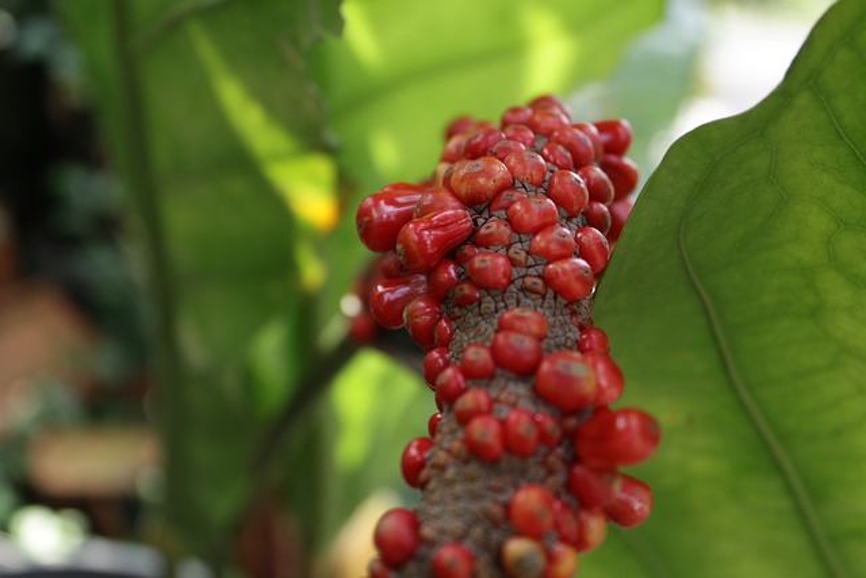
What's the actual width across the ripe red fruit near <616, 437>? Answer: 0.8cm
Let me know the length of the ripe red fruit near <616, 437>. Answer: 1.2cm
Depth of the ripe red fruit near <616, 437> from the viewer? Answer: 20.9cm
